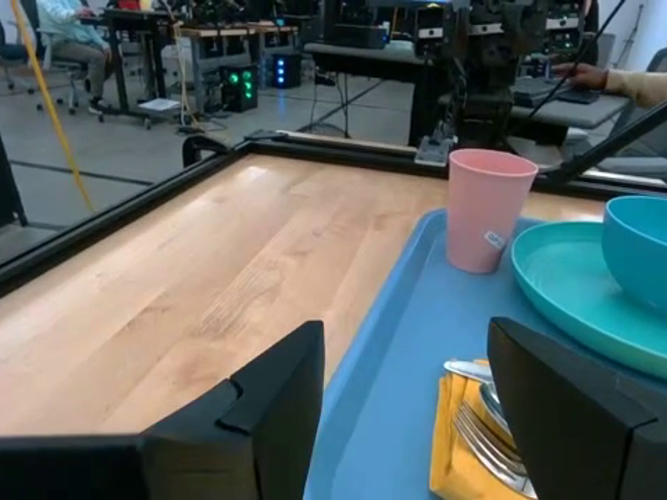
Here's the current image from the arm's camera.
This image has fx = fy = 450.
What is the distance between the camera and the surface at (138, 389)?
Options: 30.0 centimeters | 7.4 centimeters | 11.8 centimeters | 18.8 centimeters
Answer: 30.0 centimeters
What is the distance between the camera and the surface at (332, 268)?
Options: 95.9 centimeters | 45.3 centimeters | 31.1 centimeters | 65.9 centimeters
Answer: 45.3 centimeters
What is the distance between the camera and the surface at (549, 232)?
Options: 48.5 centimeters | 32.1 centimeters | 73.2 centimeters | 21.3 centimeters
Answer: 48.5 centimeters
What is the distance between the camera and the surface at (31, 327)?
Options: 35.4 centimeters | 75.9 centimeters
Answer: 35.4 centimeters
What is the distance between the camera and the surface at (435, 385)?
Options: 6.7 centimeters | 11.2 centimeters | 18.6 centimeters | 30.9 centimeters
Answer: 30.9 centimeters
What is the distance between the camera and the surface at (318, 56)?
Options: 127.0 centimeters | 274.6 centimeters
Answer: 127.0 centimeters
